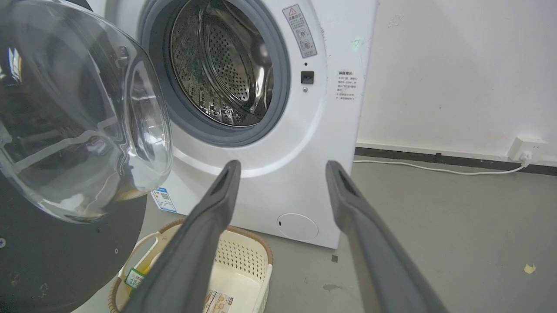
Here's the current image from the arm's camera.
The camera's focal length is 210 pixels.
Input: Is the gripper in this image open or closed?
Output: The gripper is open.
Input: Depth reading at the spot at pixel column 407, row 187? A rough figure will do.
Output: 809 mm
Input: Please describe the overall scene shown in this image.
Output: A white front-loading washing machine stands on a grey floor with its round transparent door swung open, revealing a perforated metal drum. A cream-coloured basket with a brown rim sits on the floor in front of it, holding a few items. Two dark gripper fingers extend into view from the bottom, and a white cable runs along the base of the wall to an outlet on the right.
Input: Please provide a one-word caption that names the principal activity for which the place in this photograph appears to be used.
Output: Laundry
